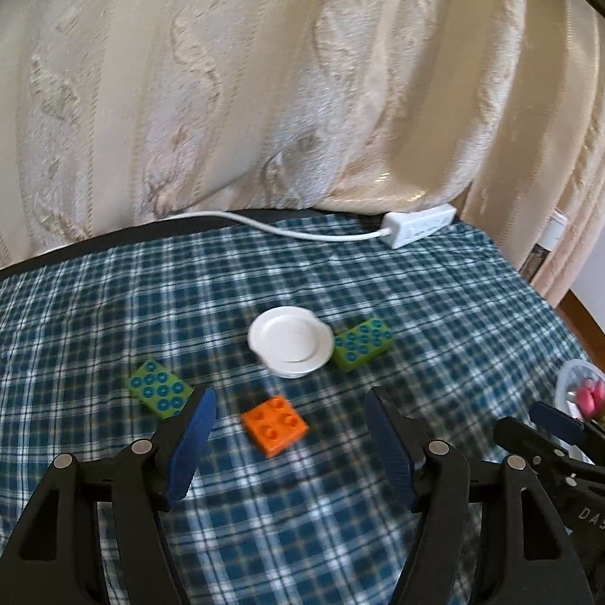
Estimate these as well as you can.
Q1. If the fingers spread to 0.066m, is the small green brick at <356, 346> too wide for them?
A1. no

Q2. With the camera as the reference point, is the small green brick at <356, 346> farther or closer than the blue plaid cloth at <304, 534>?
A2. farther

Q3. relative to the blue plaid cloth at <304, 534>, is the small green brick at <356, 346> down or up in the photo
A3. up

